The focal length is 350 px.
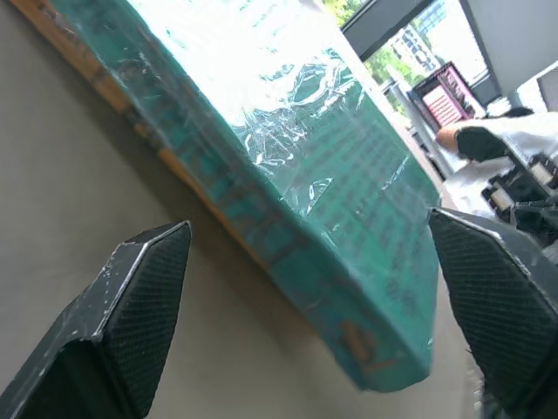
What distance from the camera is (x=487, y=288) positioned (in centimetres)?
7.2

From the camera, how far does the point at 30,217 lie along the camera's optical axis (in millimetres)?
94

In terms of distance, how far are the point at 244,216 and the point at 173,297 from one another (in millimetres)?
40

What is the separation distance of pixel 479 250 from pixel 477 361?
26 mm

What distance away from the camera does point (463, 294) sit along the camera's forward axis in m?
0.082

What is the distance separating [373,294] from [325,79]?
11.7 centimetres

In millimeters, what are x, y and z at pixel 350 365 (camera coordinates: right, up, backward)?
(26, -56, -124)

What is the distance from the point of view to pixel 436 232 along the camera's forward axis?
0.327ft

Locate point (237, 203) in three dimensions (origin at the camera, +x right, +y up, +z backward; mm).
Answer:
(-14, 2, -118)

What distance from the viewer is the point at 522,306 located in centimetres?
6.3

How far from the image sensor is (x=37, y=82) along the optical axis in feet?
0.395

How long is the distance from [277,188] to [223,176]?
1.9 cm

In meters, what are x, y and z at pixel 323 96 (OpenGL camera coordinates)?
(0.022, 0.056, -0.170)

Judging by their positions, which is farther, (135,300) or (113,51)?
(113,51)

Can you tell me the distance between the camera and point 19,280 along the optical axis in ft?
0.281

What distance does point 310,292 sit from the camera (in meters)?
0.120

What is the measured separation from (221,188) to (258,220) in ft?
0.054

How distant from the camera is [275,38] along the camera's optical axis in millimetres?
162

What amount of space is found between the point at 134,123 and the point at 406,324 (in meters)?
0.121

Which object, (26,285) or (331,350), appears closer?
(26,285)

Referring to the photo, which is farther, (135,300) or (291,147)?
(291,147)
